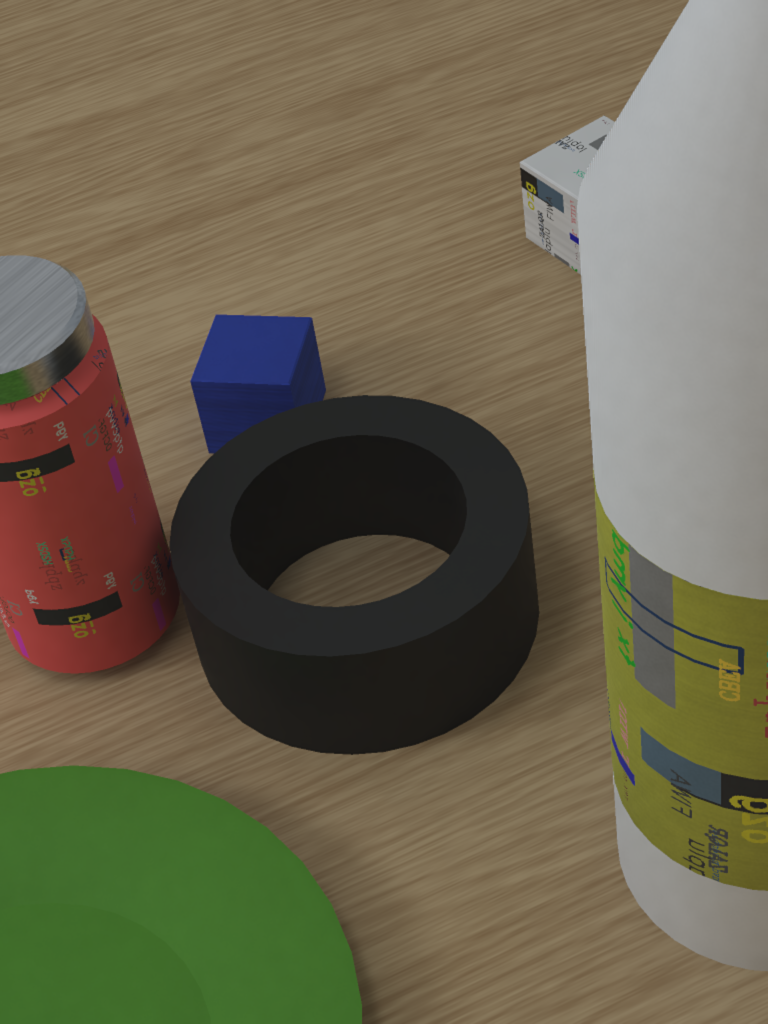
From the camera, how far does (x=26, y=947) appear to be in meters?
0.57

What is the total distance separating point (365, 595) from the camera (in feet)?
2.15

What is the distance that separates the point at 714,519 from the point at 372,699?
196 millimetres

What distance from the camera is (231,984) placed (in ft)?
1.79

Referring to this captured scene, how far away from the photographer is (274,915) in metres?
0.56

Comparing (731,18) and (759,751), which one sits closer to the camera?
(731,18)

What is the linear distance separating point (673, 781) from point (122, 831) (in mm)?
180

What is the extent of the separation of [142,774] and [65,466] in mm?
98

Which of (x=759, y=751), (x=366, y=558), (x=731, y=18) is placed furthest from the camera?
(x=366, y=558)

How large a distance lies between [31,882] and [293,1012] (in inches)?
3.85

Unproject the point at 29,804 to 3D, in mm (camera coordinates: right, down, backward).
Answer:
(-109, 90, -593)

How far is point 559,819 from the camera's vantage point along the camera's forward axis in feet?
1.91

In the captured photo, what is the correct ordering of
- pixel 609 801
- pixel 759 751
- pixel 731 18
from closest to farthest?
pixel 731 18
pixel 759 751
pixel 609 801

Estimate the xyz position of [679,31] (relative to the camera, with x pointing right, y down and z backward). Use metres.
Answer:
(0.058, -0.094, -0.376)

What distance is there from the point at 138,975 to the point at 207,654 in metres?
0.11

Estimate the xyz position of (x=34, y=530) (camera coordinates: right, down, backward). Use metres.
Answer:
(-0.107, 0.006, -0.589)

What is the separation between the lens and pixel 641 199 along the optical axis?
383mm

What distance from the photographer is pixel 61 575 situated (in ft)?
1.98

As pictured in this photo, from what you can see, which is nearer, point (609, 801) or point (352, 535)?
point (609, 801)

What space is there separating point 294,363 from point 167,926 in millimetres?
215

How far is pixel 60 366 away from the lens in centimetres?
55.8

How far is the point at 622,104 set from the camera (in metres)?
0.84

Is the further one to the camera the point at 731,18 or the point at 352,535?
the point at 352,535
